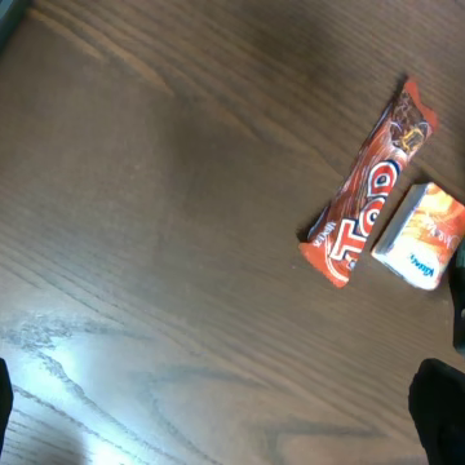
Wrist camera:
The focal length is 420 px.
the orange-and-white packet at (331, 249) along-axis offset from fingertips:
22 centimeters
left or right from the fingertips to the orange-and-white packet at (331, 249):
Right
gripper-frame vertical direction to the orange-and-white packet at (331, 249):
Down
